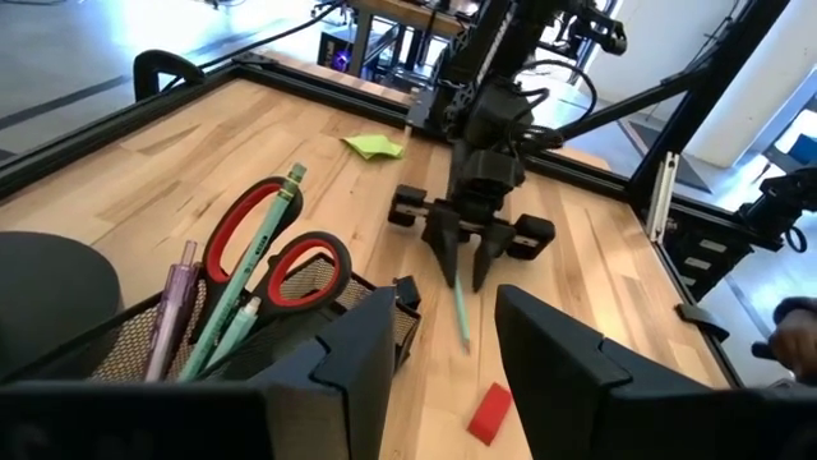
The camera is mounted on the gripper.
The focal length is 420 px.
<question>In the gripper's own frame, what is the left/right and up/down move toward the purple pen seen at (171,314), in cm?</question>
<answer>13.0 cm to the left and 5.3 cm down</answer>
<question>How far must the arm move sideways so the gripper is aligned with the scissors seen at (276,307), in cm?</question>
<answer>7.9 cm to the left</answer>
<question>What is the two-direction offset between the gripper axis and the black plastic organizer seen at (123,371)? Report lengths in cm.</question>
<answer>16.9 cm to the left and 9.3 cm down</answer>
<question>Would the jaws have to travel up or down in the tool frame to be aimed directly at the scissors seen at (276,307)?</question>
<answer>down</answer>
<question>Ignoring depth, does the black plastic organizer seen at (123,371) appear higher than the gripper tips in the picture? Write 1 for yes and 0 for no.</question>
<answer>0</answer>
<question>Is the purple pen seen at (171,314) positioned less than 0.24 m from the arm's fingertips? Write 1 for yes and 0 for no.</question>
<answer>1</answer>
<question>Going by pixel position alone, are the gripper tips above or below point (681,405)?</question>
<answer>above</answer>
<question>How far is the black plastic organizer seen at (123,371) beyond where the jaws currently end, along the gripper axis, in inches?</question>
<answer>3.5 in</answer>
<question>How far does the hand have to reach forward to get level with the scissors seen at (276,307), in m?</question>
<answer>0.089 m</answer>
